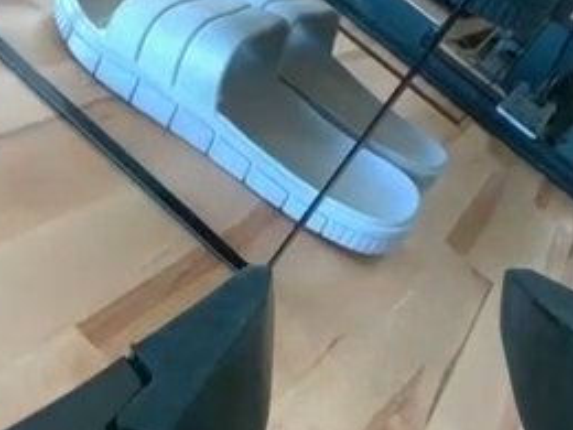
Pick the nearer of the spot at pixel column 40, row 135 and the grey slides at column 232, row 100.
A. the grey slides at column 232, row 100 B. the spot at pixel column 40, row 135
B
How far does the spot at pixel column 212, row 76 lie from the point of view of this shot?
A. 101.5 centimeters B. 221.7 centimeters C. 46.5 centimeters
C
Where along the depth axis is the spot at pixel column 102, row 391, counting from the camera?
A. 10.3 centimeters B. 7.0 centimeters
B
